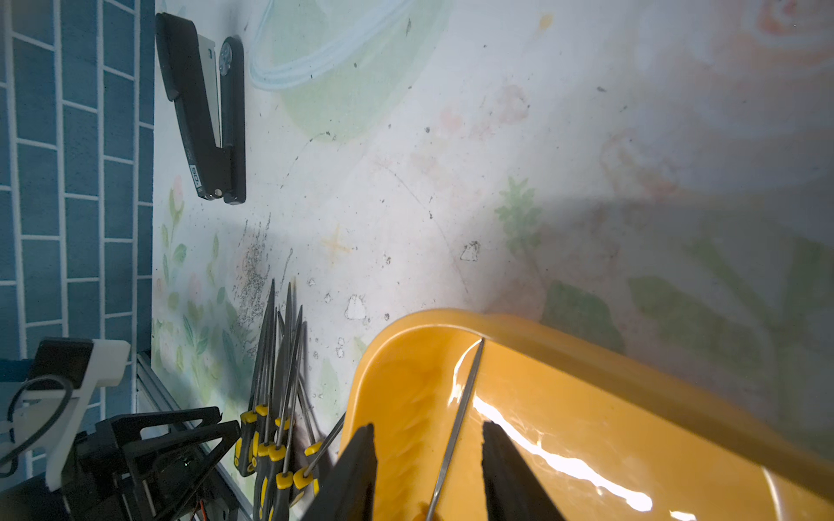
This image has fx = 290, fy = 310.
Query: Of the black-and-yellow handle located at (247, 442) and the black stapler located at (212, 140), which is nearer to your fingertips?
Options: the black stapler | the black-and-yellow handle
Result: the black-and-yellow handle
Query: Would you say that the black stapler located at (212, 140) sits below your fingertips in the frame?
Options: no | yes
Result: no
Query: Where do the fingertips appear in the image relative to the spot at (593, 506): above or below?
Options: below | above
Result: above
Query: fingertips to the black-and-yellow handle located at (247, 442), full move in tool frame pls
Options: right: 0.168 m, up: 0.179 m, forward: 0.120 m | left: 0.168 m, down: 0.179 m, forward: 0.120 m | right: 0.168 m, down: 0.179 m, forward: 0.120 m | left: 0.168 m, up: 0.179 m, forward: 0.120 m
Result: left: 0.168 m, down: 0.179 m, forward: 0.120 m
